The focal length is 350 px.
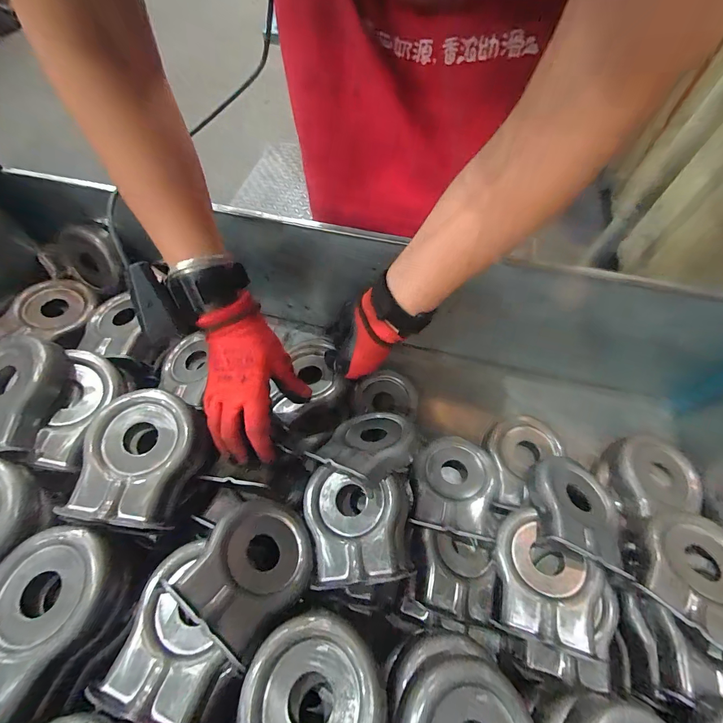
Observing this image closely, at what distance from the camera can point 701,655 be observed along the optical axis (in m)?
0.300

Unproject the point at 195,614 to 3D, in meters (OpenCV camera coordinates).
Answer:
(-0.122, 0.186, 0.254)

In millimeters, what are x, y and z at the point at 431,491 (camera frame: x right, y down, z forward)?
(81, 150, 397)

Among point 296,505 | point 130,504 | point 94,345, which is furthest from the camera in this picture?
point 94,345

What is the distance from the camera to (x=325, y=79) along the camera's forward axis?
1.261 feet

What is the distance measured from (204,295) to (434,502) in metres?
0.321

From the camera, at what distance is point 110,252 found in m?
0.475

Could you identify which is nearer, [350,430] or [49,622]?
[49,622]

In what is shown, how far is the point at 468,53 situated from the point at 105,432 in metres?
0.512

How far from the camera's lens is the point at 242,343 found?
323 mm

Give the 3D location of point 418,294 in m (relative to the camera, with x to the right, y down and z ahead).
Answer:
(0.049, -0.058, 0.298)

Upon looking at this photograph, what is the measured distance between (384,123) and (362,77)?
0.049m

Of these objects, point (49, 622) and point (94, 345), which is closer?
point (49, 622)

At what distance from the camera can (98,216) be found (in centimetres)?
48.9

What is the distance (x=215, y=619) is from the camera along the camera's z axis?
0.855 feet

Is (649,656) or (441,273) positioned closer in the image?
(441,273)

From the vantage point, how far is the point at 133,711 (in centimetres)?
24.6

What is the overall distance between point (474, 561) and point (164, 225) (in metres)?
0.447

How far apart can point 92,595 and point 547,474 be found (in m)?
0.438

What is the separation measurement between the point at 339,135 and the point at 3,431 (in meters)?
0.465

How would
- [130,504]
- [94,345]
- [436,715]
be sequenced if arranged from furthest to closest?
[94,345] → [130,504] → [436,715]

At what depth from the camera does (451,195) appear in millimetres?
270

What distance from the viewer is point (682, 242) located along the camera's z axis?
2.263ft
